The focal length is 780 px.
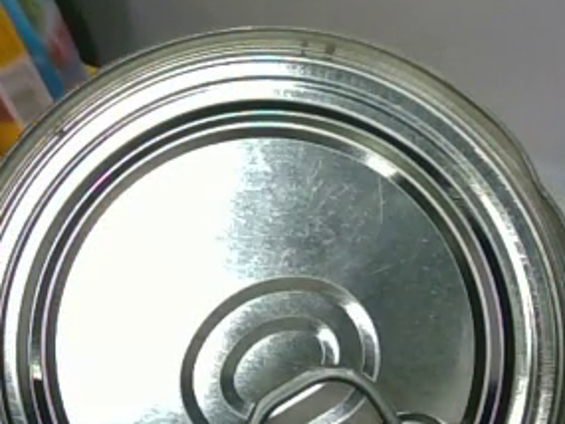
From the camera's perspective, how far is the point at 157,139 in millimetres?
99

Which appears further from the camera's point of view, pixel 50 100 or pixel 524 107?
pixel 524 107

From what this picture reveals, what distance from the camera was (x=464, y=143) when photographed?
0.327 feet

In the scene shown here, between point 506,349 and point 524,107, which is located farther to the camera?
point 524,107

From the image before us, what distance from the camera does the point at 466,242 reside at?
9.7 cm

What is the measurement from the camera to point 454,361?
95mm

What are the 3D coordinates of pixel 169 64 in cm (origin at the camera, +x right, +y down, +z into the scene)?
(-1.5, -1.9, 10.2)

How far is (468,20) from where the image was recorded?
647mm

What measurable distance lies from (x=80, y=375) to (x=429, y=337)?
0.141 ft

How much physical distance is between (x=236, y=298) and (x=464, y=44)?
61.3cm

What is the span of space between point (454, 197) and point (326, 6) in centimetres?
62.2

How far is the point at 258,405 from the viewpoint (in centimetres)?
9.1

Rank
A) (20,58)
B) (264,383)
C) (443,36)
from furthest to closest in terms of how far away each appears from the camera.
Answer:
(443,36) > (20,58) > (264,383)

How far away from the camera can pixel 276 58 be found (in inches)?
4.03

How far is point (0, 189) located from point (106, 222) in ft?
0.046

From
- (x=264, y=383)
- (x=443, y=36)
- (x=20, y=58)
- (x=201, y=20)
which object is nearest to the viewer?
(x=264, y=383)

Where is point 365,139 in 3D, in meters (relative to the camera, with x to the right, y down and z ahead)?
(0.011, -0.009, 0.100)

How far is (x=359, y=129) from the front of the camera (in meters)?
0.101

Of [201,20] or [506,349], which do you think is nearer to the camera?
[506,349]

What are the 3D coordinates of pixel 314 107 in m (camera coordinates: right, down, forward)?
(0.004, -0.013, 0.101)

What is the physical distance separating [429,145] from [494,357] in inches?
1.09

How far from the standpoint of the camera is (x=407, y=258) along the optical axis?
0.098 metres
